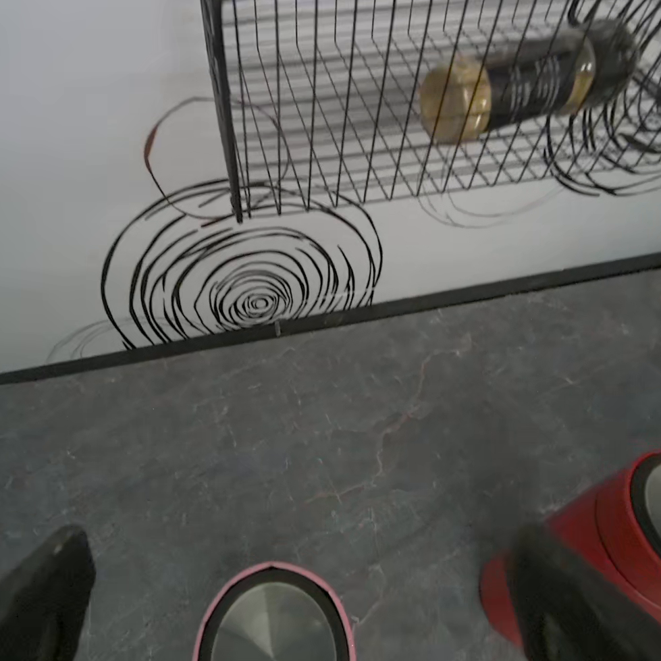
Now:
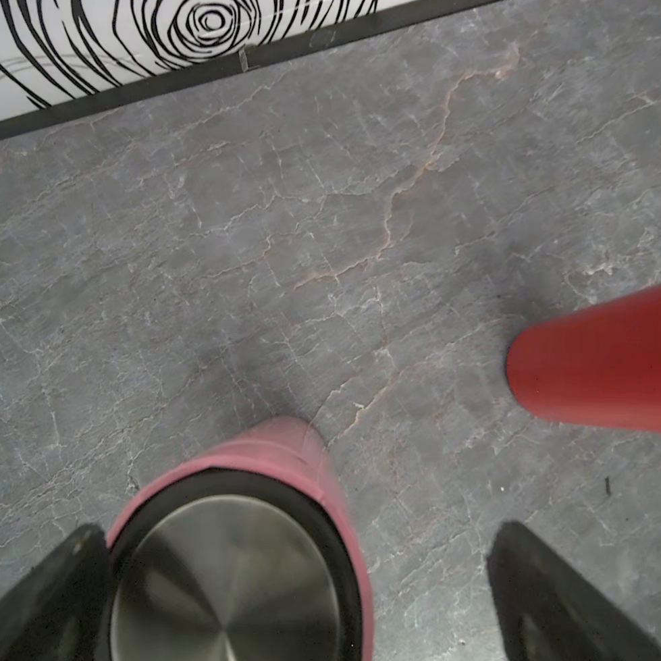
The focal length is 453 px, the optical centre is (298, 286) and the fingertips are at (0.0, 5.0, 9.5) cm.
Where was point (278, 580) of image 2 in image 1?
[303, 631]
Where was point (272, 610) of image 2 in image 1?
[300, 648]
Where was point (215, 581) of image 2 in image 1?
[266, 639]
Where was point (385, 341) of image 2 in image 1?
[377, 558]
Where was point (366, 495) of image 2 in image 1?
out of view
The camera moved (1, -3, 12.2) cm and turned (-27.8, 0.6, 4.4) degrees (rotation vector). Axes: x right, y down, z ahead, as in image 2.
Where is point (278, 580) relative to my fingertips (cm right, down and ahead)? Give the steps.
Match in image 1: (303, 631)
Lens distortion: small
Corrected for the turn = (303, 631) rotated by (27.8, -0.6, -4.4) degrees = (312, 361)
Disparity in y = 361 - 580 = -219 px
Pixels from centre = 361 - 286 = 75 px
Depth = (focal length · move down - pixels from centre · move ahead) / disparity = (453 · (-3) - 75 · 12.2) / (-219) = (-1359 - 915) / (-219) = -2274 / (-219) = 10.4 cm
Right of the camera ≈ -0.4 cm
Down from the camera ≈ 6.3 cm
Offset = (right, down, depth) - fingertips = (-0.4, 6.3, 10.4) - (0.0, 5.0, 9.5) = (-0.4, 1.3, 0.9) cm
If I closed now, would that point be between the fingertips? maybe
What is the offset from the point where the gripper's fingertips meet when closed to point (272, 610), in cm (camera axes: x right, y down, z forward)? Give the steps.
Match in image 1: (300, 648)
Lens distortion: small
Corrected for the turn = (300, 648) rotated by (27.8, -0.6, -4.4) degrees = (310, 372)
Disparity in y = 372 - 610 = -238 px
Pixels from centre = 372 - 286 = 86 px
Depth = (focal length · move down - pixels from centre · move ahead) / disparity = (453 · (-3) - 86 · 12.2) / (-238) = (-1359 - 1049.2) / (-238) = -2408.2 / (-238) = 10.1 cm
Right of the camera ≈ -0.6 cm
Down from the camera ≈ 6.8 cm
Offset = (right, down, depth) - fingertips = (-0.6, 6.8, 10.1) - (0.0, 5.0, 9.5) = (-0.6, 1.8, 0.6) cm
If I closed now, would that point be between the fingertips? maybe
